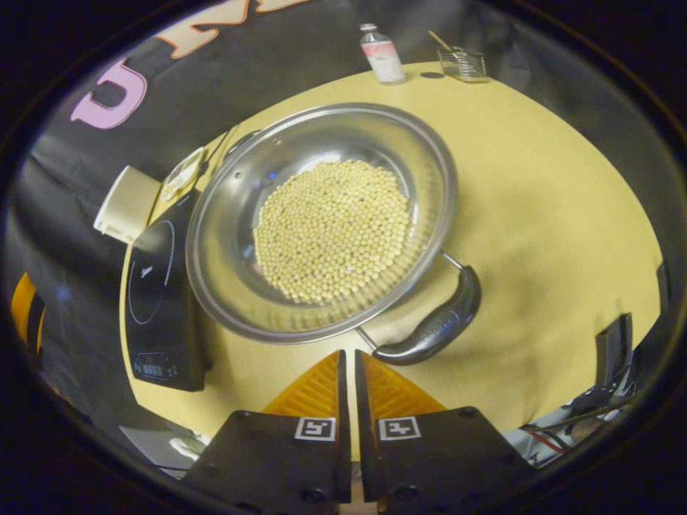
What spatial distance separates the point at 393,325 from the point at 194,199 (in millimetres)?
357

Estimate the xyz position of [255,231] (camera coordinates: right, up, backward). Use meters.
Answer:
(-0.114, 0.039, -0.281)

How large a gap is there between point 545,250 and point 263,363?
0.337 metres

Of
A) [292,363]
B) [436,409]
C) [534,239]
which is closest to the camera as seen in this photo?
[436,409]

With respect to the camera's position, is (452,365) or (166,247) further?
(166,247)

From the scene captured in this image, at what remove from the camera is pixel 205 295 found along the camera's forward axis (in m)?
0.199

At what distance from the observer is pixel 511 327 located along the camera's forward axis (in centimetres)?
15.7

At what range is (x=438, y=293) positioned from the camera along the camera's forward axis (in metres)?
0.194

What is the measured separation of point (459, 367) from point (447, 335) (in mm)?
61

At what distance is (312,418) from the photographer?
64mm

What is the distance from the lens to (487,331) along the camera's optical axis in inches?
6.46

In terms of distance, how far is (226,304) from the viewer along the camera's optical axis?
0.658ft

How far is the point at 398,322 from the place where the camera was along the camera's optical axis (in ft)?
0.656

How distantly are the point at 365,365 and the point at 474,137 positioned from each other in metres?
0.327

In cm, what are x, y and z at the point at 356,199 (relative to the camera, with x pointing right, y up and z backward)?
(1.5, 7.5, -25.1)

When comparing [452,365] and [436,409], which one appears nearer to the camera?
[436,409]

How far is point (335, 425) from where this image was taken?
0.061 m

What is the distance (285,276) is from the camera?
9.67 inches

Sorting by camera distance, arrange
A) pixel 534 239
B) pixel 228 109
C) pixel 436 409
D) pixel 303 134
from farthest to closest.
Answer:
pixel 228 109 → pixel 303 134 → pixel 534 239 → pixel 436 409

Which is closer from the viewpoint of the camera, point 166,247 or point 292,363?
point 292,363

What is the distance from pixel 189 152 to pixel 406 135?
0.666 metres

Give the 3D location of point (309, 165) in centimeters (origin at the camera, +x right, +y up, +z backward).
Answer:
(-4.7, 14.2, -28.8)

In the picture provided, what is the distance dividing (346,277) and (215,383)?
0.255 m
